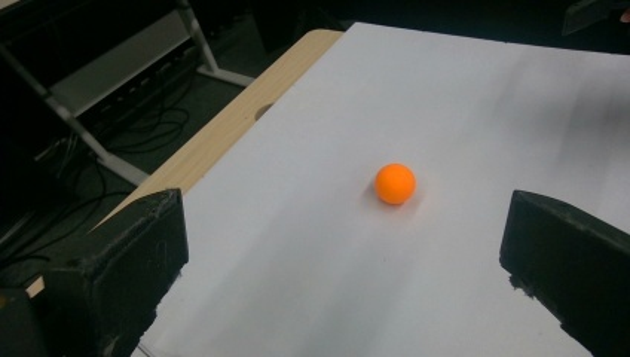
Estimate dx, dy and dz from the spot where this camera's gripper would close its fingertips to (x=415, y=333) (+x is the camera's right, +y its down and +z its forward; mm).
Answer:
(72, 119, 148)

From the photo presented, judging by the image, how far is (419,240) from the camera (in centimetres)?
31.1

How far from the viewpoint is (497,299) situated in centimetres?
26.6

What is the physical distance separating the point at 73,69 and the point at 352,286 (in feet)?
5.741

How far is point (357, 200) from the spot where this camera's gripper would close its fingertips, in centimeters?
24.4

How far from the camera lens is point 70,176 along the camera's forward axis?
154.9 cm

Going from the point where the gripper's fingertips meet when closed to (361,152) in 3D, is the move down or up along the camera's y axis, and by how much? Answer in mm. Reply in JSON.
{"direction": "up", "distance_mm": 40}

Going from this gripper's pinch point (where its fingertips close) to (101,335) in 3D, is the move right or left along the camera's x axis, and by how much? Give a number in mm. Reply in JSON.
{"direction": "left", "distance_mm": 48}

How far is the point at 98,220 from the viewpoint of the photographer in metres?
1.331

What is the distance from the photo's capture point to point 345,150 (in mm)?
403

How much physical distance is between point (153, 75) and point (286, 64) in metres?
1.784

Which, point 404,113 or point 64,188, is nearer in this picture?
point 404,113

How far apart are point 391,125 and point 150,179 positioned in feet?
1.134

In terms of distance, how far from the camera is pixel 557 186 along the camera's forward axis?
0.320m

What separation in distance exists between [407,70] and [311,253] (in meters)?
0.318

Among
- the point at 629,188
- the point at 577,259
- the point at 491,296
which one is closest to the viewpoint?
the point at 577,259

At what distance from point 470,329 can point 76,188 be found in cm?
173.9

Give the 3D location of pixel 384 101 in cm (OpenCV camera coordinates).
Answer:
(9.6, -10.6, 44.7)

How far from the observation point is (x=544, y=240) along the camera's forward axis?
70 mm

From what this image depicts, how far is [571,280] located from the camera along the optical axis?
0.211 feet

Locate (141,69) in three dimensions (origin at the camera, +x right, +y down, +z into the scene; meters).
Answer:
(-0.897, -0.567, 1.661)

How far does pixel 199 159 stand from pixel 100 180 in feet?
4.315

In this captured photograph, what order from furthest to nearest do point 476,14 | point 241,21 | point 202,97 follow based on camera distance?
point 241,21
point 202,97
point 476,14

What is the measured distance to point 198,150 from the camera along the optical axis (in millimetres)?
480

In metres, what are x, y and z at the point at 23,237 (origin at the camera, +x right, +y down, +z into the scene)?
(-1.232, 0.247, 1.351)

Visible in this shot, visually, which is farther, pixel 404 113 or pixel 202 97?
pixel 202 97

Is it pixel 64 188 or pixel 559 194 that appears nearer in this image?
pixel 559 194
